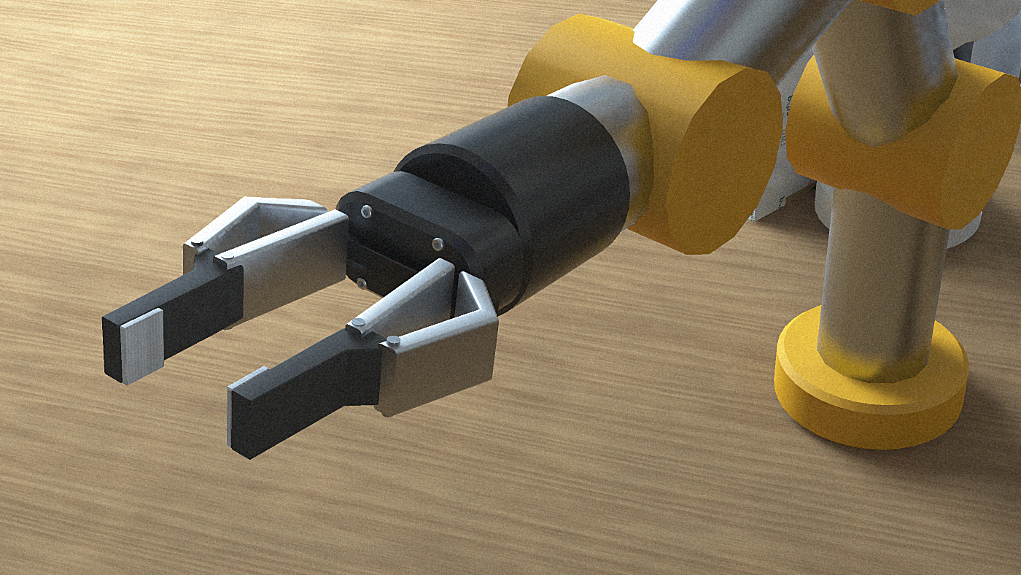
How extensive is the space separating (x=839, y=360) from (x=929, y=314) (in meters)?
0.059

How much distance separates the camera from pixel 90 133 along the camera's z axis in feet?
3.989

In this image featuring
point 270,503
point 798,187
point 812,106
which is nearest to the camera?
point 812,106

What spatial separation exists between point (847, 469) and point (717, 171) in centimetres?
28.1

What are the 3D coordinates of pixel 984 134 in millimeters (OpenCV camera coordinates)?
(253, -81, 736)

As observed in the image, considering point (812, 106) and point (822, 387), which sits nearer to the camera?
point (812, 106)

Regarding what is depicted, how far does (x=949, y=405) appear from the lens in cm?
82.8

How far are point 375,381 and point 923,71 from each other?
0.371m

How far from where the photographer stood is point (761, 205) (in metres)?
1.048

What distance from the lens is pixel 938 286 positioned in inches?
31.90

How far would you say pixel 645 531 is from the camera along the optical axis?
0.786m

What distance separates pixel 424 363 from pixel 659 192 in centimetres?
18.1

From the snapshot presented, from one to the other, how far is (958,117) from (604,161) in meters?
0.245

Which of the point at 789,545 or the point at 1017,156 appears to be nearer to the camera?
the point at 789,545

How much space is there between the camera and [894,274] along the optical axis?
78.8 centimetres

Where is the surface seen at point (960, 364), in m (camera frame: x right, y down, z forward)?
(0.274, 0.047, 0.844)

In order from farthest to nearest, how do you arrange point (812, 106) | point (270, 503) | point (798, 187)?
point (798, 187) > point (270, 503) > point (812, 106)

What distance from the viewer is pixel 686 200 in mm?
607

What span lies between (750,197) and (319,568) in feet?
1.054

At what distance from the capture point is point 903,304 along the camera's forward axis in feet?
2.621

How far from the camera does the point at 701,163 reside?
60.5 cm

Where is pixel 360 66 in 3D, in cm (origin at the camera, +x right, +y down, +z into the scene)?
(-14.2, -20.9, 130.7)
